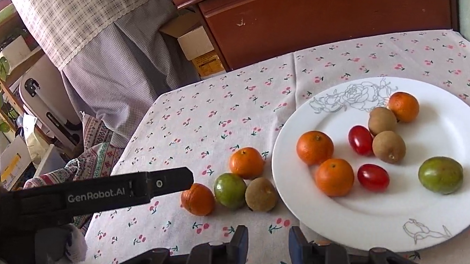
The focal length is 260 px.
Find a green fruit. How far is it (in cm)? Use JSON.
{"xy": [440, 174], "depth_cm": 15.1}
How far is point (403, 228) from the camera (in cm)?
15.4
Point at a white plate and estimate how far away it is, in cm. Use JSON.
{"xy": [407, 217], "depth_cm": 16.0}
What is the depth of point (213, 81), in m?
0.43
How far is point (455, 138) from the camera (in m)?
0.19
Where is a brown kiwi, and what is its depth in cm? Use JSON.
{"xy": [260, 192], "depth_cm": 21.1}
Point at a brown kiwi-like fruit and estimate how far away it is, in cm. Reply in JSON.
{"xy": [388, 146], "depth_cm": 18.6}
